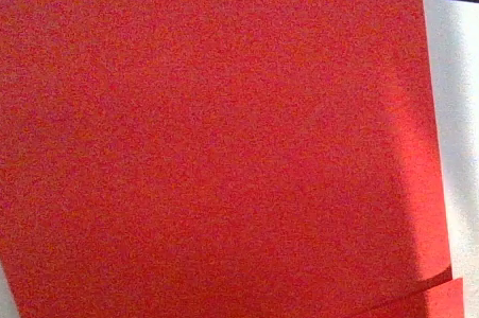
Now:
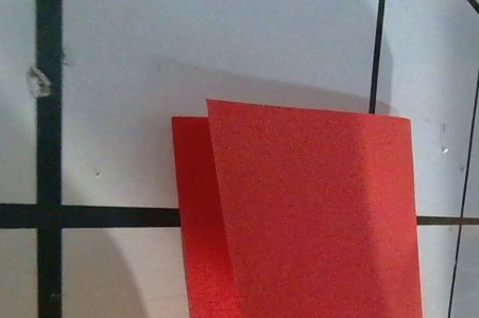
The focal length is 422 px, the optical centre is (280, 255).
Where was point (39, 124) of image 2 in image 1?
out of view
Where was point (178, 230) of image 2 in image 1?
out of view
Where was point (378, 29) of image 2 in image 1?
out of view
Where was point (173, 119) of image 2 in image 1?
out of view
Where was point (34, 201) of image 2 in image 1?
out of view
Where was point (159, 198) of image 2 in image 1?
out of view
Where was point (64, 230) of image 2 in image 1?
out of view
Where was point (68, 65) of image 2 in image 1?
out of view
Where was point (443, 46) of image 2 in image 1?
out of view
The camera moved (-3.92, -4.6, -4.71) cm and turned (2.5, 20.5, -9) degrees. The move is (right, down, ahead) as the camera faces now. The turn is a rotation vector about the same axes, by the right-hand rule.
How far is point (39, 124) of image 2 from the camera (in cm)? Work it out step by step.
In image 1: out of view, so can't triangulate
Depth: about 6.7 cm
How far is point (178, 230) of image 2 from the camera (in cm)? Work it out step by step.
In image 1: out of view, so can't triangulate
Depth: about 8.9 cm
